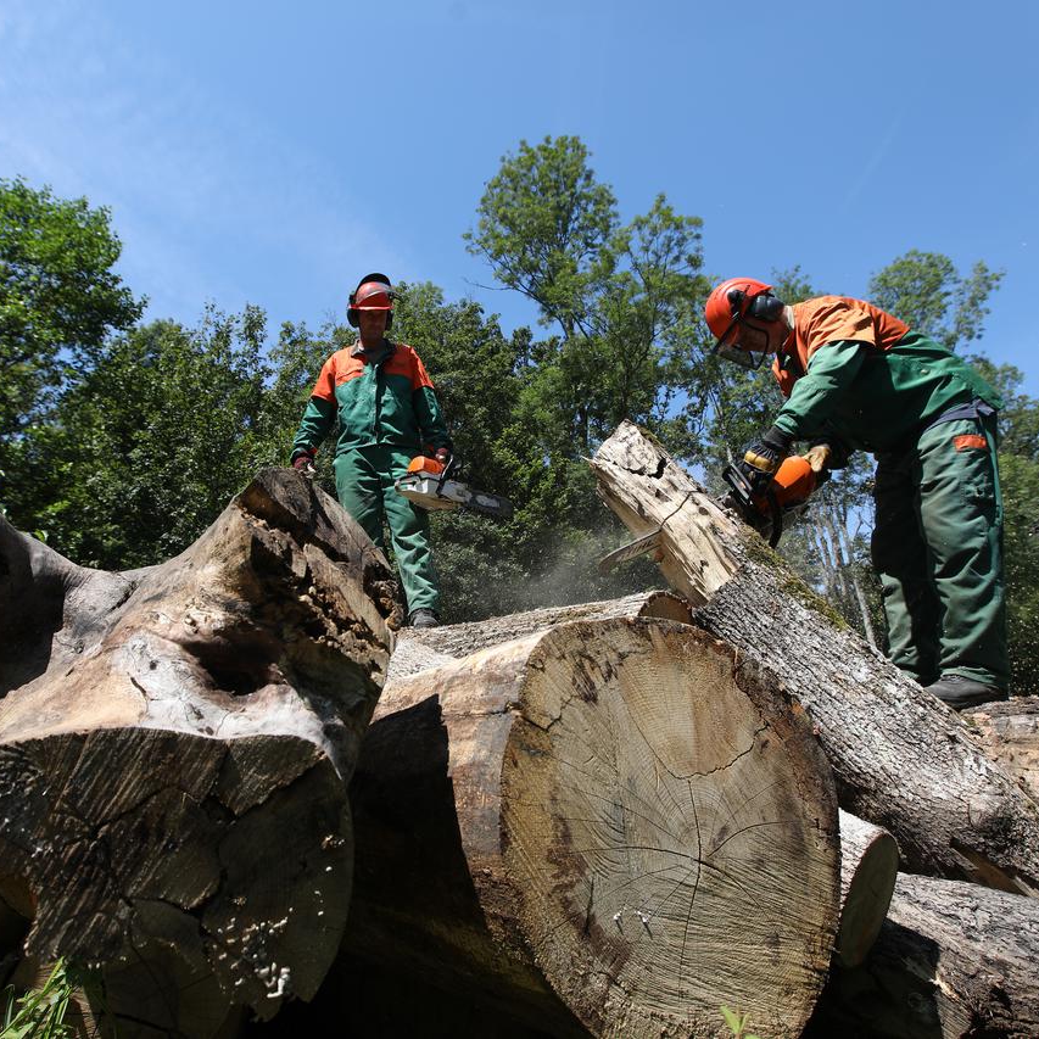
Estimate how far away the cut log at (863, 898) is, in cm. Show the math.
Endpoints: (851, 813), (847, 968)
True size ~ 33.0 cm
Size in the image = sqrt((851 - 847)**2 + (968 - 813)**2) = 155 px
Focal length ~ 830 px
Depth = focal length * true size / size in the image = 830 * 33.0 / 155 = 176.7 cm
